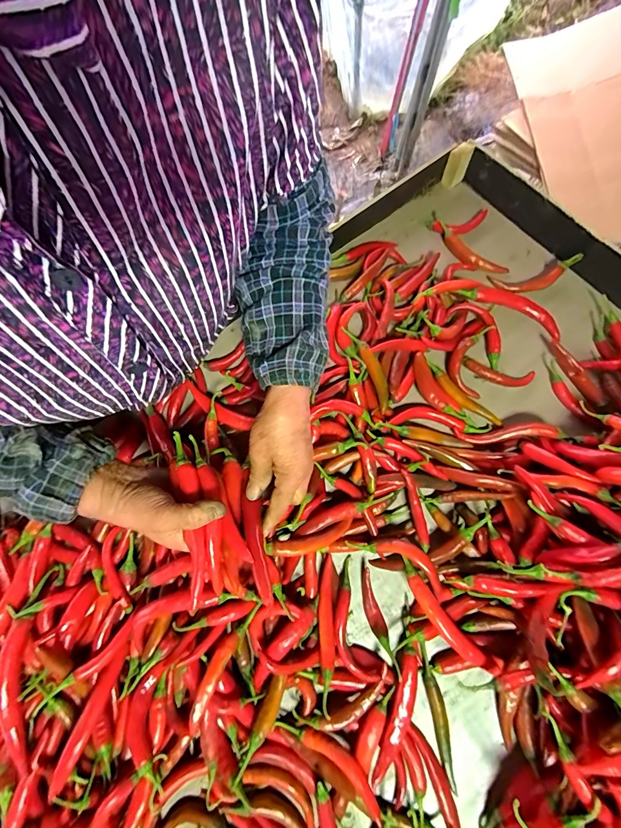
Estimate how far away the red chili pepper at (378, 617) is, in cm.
41.8
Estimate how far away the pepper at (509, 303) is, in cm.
51.7
